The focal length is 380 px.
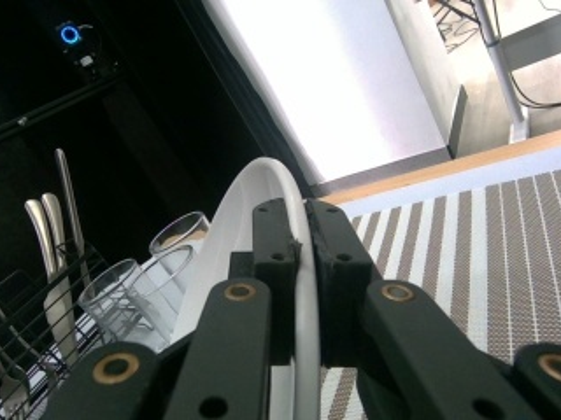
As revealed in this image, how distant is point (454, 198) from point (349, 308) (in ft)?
1.067

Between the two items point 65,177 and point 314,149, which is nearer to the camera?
point 65,177

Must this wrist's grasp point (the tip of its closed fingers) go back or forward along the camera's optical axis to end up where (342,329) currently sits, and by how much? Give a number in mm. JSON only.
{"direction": "back", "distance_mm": 32}

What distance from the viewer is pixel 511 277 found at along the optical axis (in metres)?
0.261

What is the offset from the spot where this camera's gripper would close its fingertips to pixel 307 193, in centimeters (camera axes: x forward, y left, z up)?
(204.6, -14.7, 10.0)

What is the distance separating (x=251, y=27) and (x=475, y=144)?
1151 mm

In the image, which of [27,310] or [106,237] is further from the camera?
[106,237]

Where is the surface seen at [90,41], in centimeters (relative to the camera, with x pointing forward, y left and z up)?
(139.9, 72.1, 64.2)

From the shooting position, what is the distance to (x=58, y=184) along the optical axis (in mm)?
1279

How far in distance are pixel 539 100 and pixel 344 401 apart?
6.409ft

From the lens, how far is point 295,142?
2060mm

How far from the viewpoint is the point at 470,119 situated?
6.443 feet

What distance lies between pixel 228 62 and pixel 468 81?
1.540 metres

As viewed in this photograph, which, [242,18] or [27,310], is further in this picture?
[242,18]

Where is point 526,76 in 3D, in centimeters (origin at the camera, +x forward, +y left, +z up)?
(198.6, -125.0, 68.3)

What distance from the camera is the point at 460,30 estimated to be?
305.8 centimetres

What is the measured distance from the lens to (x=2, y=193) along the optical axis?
44.92 inches

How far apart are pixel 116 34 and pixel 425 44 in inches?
53.67

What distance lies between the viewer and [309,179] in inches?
84.88

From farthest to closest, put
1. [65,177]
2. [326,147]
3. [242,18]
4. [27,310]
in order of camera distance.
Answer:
[326,147], [242,18], [65,177], [27,310]

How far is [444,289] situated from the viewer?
0.923 feet

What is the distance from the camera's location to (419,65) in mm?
1678

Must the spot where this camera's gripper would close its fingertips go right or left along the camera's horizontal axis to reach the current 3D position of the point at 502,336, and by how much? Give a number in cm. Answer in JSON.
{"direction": "right", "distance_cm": 12.7}

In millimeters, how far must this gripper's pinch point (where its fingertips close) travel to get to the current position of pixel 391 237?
275

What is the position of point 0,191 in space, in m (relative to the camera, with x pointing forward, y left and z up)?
(1.139, 0.873, 0.058)

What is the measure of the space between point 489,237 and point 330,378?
16.3 centimetres

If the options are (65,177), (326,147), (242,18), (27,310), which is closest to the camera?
(27,310)
